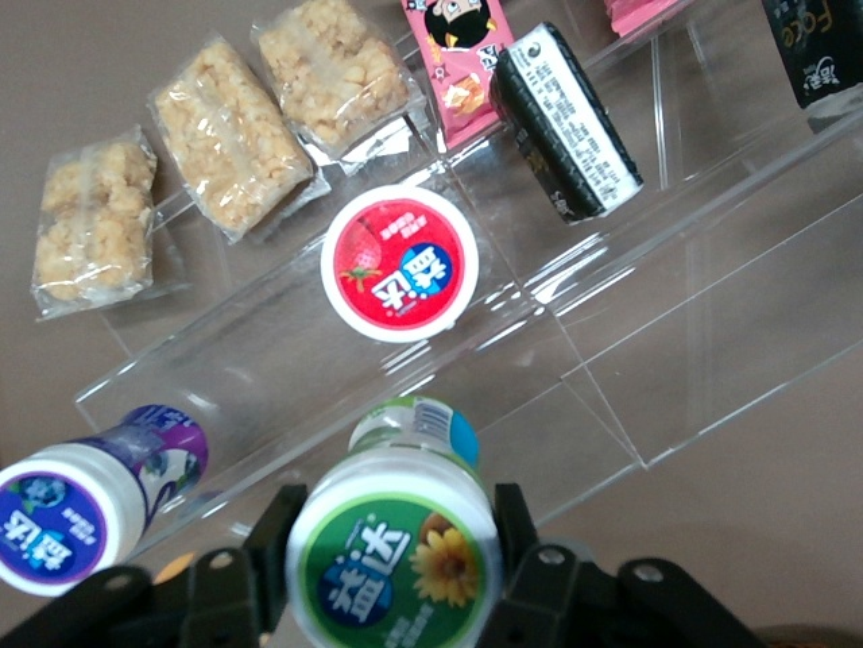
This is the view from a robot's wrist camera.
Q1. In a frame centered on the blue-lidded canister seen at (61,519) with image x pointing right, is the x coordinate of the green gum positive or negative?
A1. positive

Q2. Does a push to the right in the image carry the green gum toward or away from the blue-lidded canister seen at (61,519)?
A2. away from

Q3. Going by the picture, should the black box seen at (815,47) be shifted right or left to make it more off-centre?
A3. right

